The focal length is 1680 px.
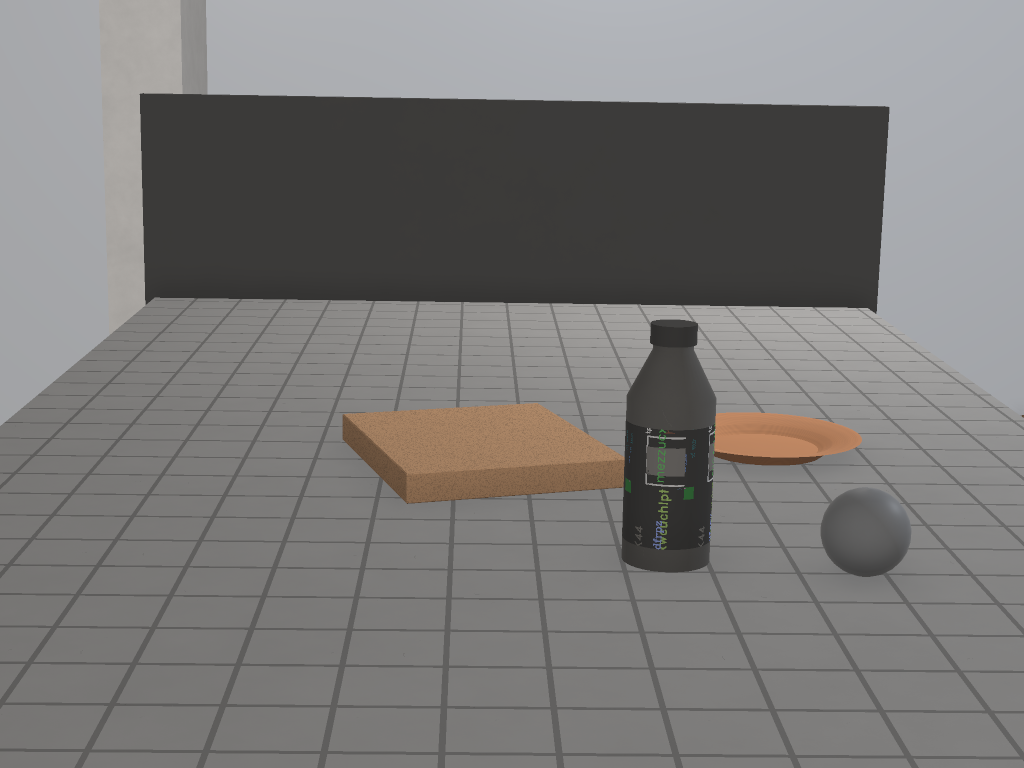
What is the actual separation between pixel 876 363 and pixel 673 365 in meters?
0.77

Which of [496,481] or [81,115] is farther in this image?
[81,115]

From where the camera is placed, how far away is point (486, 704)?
0.86 meters

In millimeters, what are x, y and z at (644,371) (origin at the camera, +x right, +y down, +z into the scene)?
(84, -8, 1070)

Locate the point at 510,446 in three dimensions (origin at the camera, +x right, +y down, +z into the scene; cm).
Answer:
(-0.1, 4.8, 129.9)

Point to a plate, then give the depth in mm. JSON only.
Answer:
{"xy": [779, 438], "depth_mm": 1421}

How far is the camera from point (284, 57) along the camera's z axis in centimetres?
453.0

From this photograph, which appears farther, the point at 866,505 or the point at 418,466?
the point at 418,466

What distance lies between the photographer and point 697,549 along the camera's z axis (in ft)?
3.54

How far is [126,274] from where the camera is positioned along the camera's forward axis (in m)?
4.10

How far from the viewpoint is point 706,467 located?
1071 mm

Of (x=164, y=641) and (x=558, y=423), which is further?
(x=558, y=423)

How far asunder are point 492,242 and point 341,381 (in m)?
0.53

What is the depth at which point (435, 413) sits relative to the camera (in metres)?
1.41

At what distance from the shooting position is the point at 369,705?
33.63 inches

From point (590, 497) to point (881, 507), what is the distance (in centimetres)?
26.1

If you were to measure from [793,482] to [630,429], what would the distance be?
0.883 ft

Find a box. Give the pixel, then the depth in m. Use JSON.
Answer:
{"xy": [481, 452], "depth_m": 1.278}

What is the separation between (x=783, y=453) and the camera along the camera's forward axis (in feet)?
4.50
